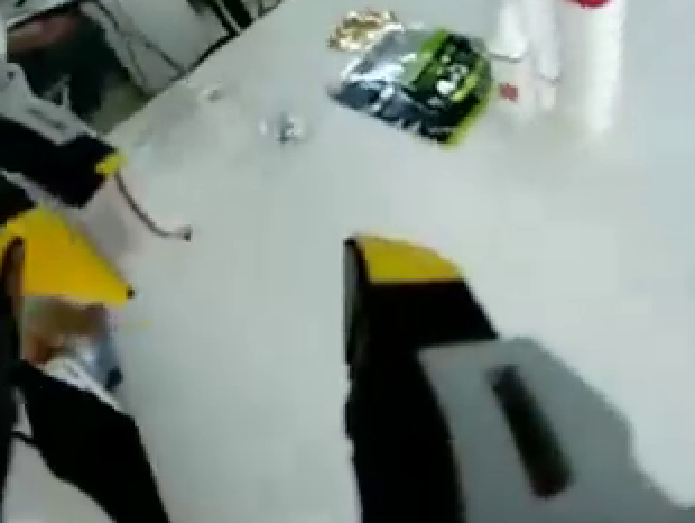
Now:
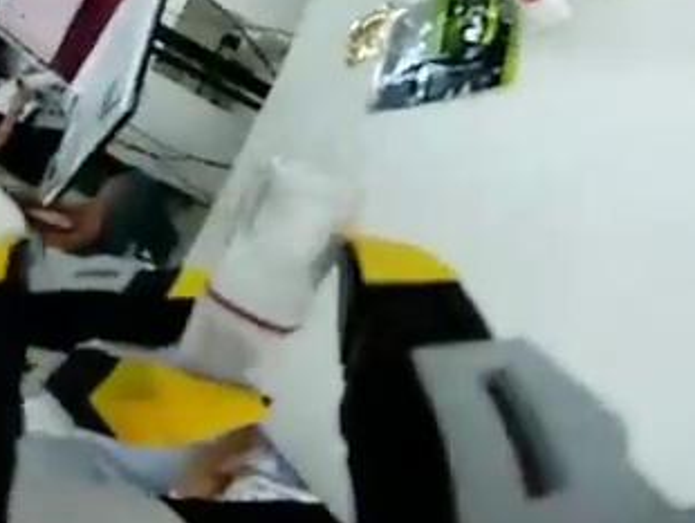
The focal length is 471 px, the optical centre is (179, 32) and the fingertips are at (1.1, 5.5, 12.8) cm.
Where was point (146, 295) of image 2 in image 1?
[78, 158]
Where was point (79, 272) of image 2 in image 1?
[31, 110]
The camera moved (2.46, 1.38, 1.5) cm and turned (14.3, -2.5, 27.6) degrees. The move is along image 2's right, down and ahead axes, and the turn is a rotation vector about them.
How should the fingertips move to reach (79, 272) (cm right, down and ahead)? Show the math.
In image 1: (31, 110)
Lens distortion: too large to triangulate
Estimated depth ≈ 18.7 cm
Right of the camera ≈ -4.5 cm
Down from the camera ≈ 10.7 cm
From the fingertips = (right, down, depth) − fingertips = (-4.5, 10.7, 18.7) − (1.1, 5.5, 12.8) = (-5.6, 5.2, 5.9) cm
Between the fingers? no
